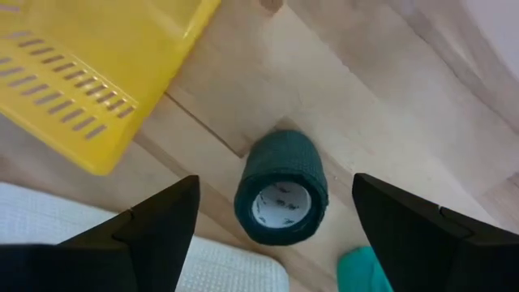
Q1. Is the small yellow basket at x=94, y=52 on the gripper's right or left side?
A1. Looks like left.

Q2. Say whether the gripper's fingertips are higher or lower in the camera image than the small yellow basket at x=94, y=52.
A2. In the camera image, the gripper's fingertips appear lower than the small yellow basket at x=94, y=52.

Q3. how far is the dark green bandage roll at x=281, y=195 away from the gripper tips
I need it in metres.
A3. The fingertips are 0.034 m from the dark green bandage roll at x=281, y=195.

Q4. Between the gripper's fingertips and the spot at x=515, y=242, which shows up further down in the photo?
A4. The spot at x=515, y=242 is further down in the photo.

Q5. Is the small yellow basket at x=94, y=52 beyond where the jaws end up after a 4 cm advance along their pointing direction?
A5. yes

